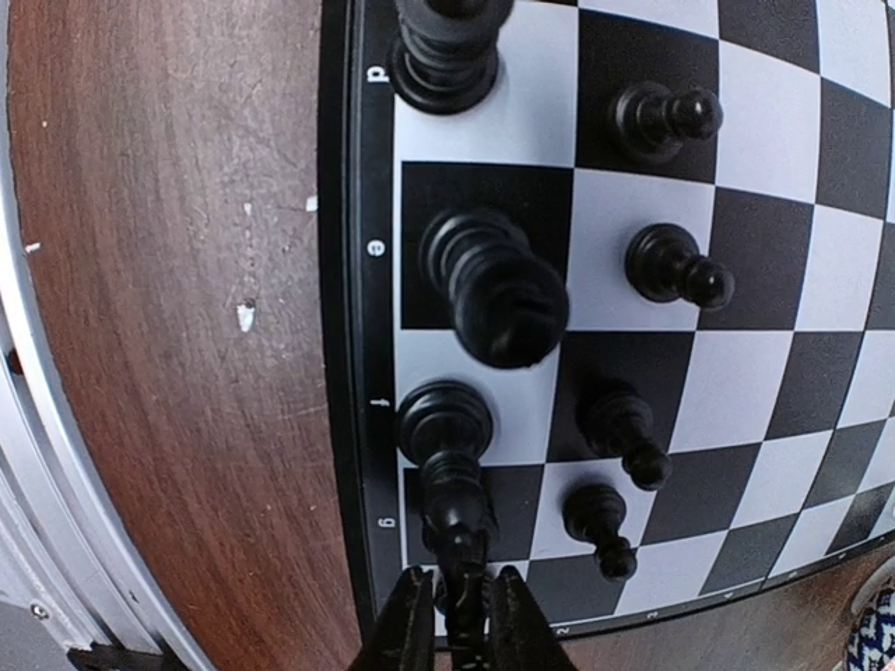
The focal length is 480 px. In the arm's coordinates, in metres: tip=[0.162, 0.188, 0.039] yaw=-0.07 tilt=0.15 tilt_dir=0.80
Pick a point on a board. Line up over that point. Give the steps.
Board: at (769, 390)
Going straight down, the gripper lands at: (455, 537)
Offset right in the image ≈ 0.081 m
Offset up in the image ≈ 0.033 m
Image right, in the arm's axes = (cos(yaw), sin(yaw)) = (cos(-0.07), sin(-0.07)) = (0.998, -0.070)
Image up, in the arm's axes = (-sin(yaw), cos(yaw)) = (0.070, 0.998)
Move = offset right * image right + offset up * image up = 0.081 * (0.998, -0.070) + 0.033 * (0.070, 0.998) = (0.083, 0.027) m
Goal = tip + move = (0.162, 0.188) + (0.083, 0.027) = (0.245, 0.215) m
Distance to move = sqrt(0.083^2 + 0.027^2) = 0.087 m
Lined up before the move (within 0.02 m)? 0.087 >= 0.02, so no
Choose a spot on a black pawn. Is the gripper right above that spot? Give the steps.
Black pawn: at (666, 269)
Going straight down, the gripper lands at: (455, 537)
Offset right in the image ≈ 0.038 m
Offset up in the image ≈ 0.066 m
Image right, in the arm's axes = (cos(yaw), sin(yaw)) = (cos(-0.07), sin(-0.07)) = (0.998, -0.070)
Image up, in the arm's axes = (-sin(yaw), cos(yaw)) = (0.070, 0.998)
Move = offset right * image right + offset up * image up = 0.038 * (0.998, -0.070) + 0.066 * (0.070, 0.998) = (0.043, 0.063) m
Goal = tip + move = (0.162, 0.188) + (0.043, 0.063) = (0.205, 0.251) m
Distance to move = sqrt(0.043^2 + 0.063^2) = 0.076 m
Lined up (within 0.02 m)? 0.076 >= 0.02, so no
